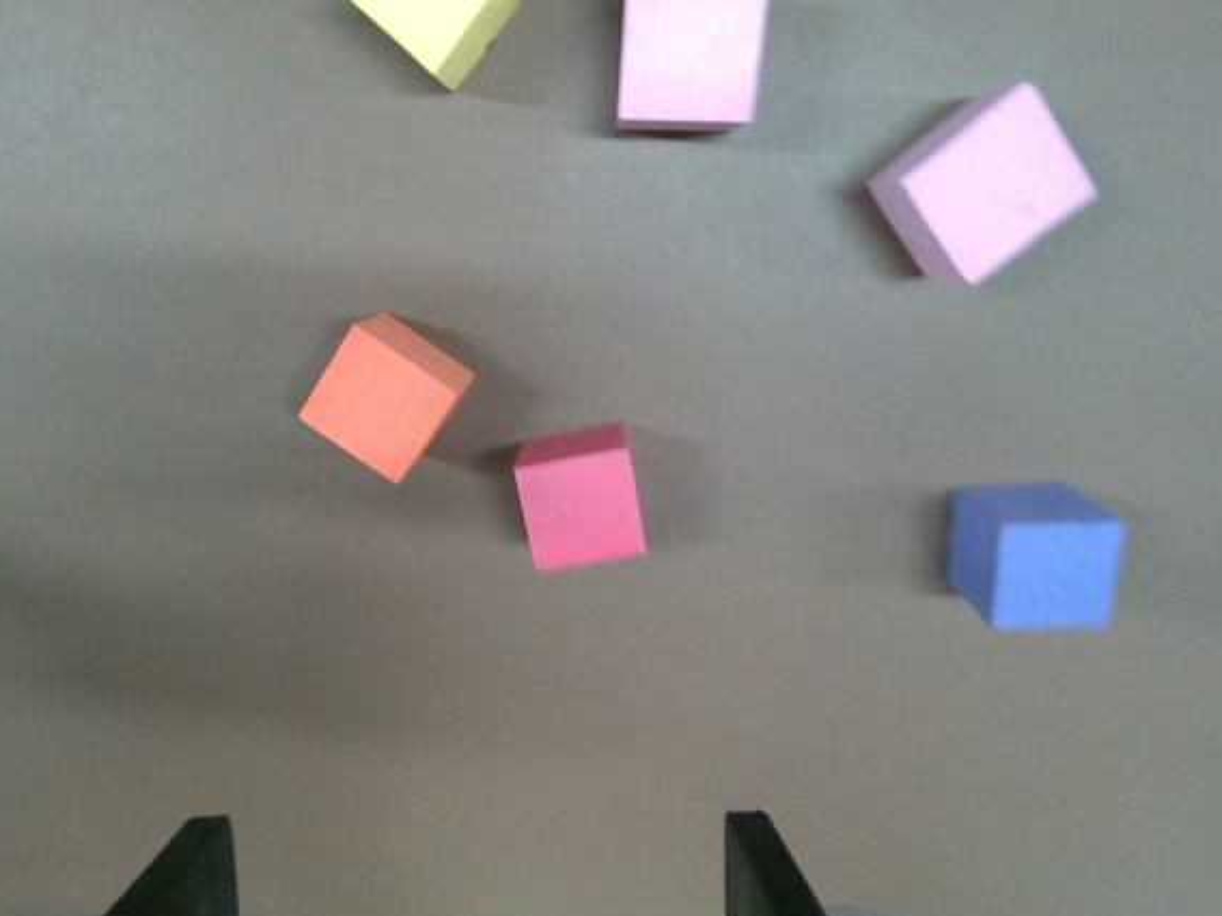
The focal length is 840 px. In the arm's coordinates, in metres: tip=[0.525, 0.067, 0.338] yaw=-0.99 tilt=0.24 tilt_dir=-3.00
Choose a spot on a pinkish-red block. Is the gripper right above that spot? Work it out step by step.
Pinkish-red block: at (578, 486)
Where the gripper would land: (568, 453)
Offset right in the picture ≈ 0.006 m
Offset up in the picture ≈ -0.015 m
Picture right, in the arm's axes = (cos(yaw), sin(yaw)) = (cos(-0.99), sin(-0.99)) = (0.549, -0.836)
Picture up, in the arm's axes = (-sin(yaw), cos(yaw)) = (0.836, 0.549)
Move = offset right · picture right + offset up · picture up = 0.006 · (0.549, -0.836) + (-0.015) · (0.836, 0.549) = (-0.009, -0.013) m
New position = tip + move = (0.525, 0.067) + (-0.009, -0.013) = (0.516, 0.054) m
Distance to move = √((-0.009)² + (-0.013)²) = 0.016 m
Lined up (within 0.02 m)? 0.016 < 0.02, so yes
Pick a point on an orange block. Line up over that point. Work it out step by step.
Orange block: at (386, 393)
Where the gripper would land: (568, 453)
Offset right in the picture ≈ -0.091 m
Offset up in the picture ≈ 0.032 m
Picture right, in the arm's axes = (cos(yaw), sin(yaw)) = (cos(-0.99), sin(-0.99)) = (0.549, -0.836)
Picture up, in the arm's axes = (-sin(yaw), cos(yaw)) = (0.836, 0.549)
Move = offset right · picture right + offset up · picture up = -0.091 · (0.549, -0.836) + 0.032 · (0.836, 0.549) = (-0.023, 0.094) m
New position = tip + move = (0.525, 0.067) + (-0.023, 0.094) = (0.502, 0.161) m
Distance to move = √((-0.023)² + 0.094²) = 0.097 m
Lined up already (within 0.02 m)? 0.097 ≥ 0.02, so no
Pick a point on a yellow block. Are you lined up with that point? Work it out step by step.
Yellow block: at (449, 33)
Where the gripper would land: (568, 453)
Offset right in the picture ≈ -0.052 m
Offset up in the picture ≈ 0.192 m
Picture right, in the arm's axes = (cos(yaw), sin(yaw)) = (cos(-0.99), sin(-0.99)) = (0.549, -0.836)
Picture up, in the arm's axes = (-sin(yaw), cos(yaw)) = (0.836, 0.549)
Move = offset right · picture right + offset up · picture up = -0.052 · (0.549, -0.836) + 0.192 · (0.836, 0.549) = (0.132, 0.149) m
New position = tip + move = (0.525, 0.067) + (0.132, 0.149) = (0.657, 0.216) m
Distance to move = √(0.132² + 0.149²) = 0.199 m
Lined up (within 0.02 m)? 0.199 ≥ 0.02, so no
